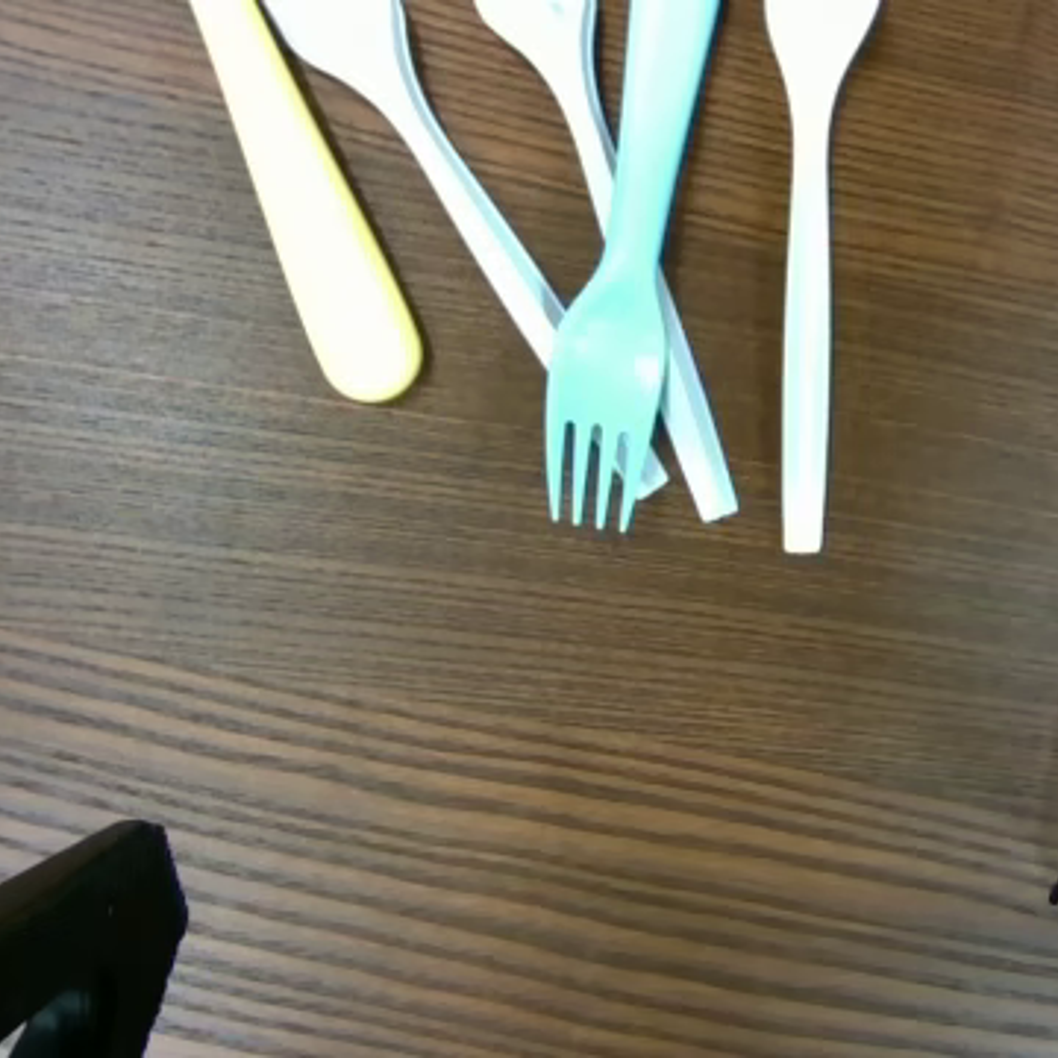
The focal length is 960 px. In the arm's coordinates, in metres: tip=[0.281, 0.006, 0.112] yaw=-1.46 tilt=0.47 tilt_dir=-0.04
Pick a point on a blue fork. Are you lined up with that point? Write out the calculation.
Blue fork: pixel (612, 336)
Spot straight below the gripper: (589, 681)
Offset right in the image ~ 0.004 m
Offset up in the image ~ 0.077 m
Image right, in the arm's axes = (cos(yaw), sin(yaw)) = (cos(-1.46), sin(-1.46)) = (0.111, -0.994)
Image up, in the arm's axes = (-sin(yaw), cos(yaw)) = (0.994, 0.111)
Move = offset right * image right + offset up * image up = 0.004 * (0.111, -0.994) + 0.077 * (0.994, 0.111) = (0.077, 0.005) m
Goal = tip + move = (0.281, 0.006) + (0.077, 0.005) = (0.358, 0.011) m
Length of the move = sqrt(0.077**2 + 0.005**2) = 0.077 m
Lined up (within 0.02 m)? 0.077 >= 0.02, so no
